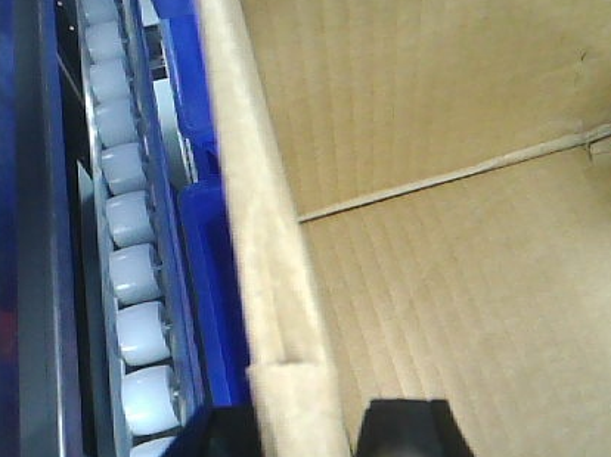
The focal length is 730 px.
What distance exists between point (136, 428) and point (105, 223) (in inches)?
4.72

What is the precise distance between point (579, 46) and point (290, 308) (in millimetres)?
227

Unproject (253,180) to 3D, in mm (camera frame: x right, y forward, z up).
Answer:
(-8, 105, 7)

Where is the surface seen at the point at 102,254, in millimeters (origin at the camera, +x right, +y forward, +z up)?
(-112, 403, -14)

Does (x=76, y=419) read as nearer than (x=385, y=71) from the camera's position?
No

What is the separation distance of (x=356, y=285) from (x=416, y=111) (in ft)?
0.27

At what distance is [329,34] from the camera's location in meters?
0.24

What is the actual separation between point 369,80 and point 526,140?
94 mm

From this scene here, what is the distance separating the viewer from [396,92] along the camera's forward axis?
27.6 cm

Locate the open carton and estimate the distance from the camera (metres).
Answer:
[518, 213], 0.328 metres

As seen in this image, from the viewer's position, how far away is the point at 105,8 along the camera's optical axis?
1.675 ft

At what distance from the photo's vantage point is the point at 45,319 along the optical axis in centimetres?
39.0

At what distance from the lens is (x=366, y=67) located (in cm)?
26.1

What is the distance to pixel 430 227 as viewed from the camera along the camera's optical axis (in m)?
0.33

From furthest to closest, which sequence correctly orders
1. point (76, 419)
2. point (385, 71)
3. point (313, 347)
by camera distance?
point (76, 419) → point (385, 71) → point (313, 347)

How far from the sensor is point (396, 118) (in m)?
0.29

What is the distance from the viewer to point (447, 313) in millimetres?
309

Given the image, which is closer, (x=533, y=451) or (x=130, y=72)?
(x=533, y=451)
